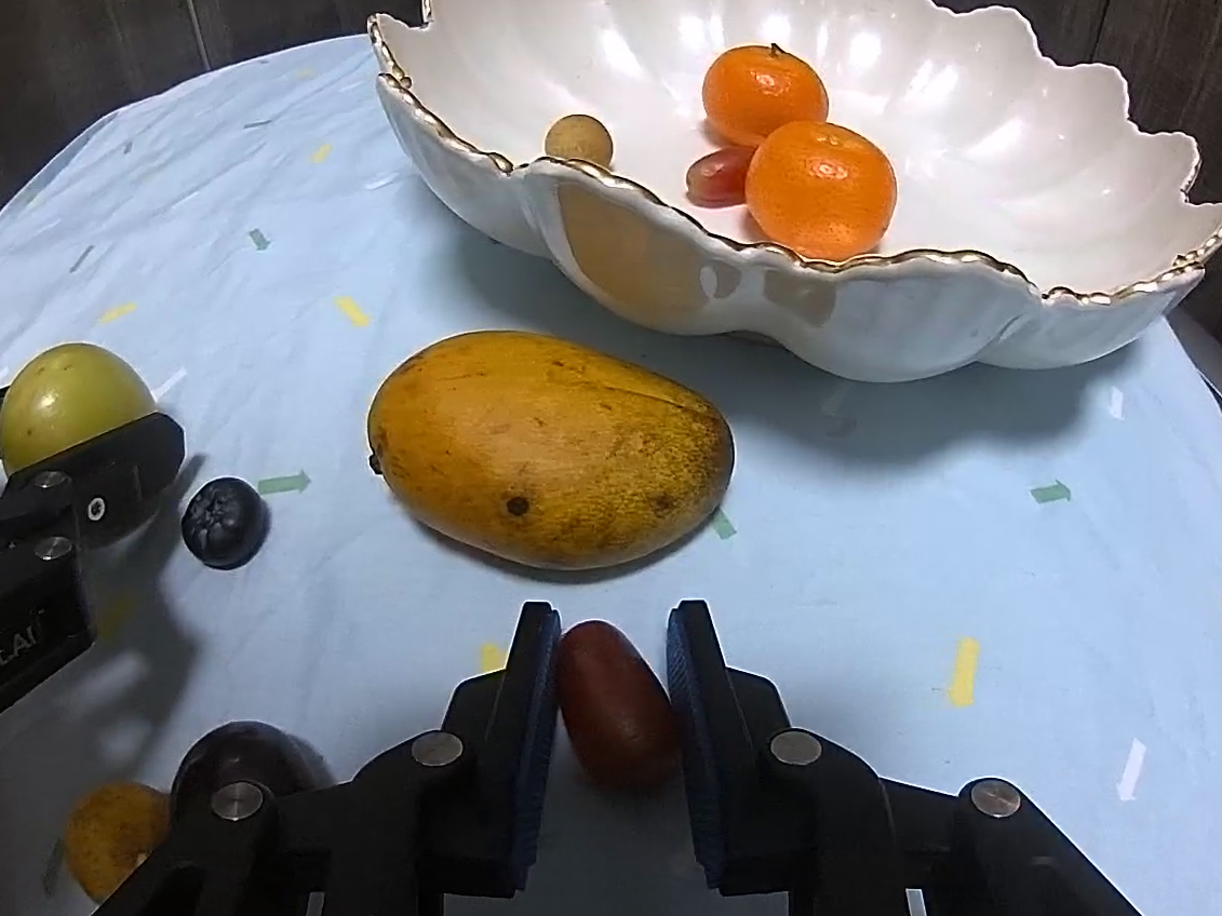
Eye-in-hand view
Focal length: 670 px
The mango is roughly 4.5 cm across.
The maximum extent of the mango is roughly 7.3 cm.
The distance between the lens and the mango is 11.9 cm.
Seen from the camera, the bowl lies at a depth of 10.4 cm.
The red fruit appears at a camera distance of 10.5 cm.
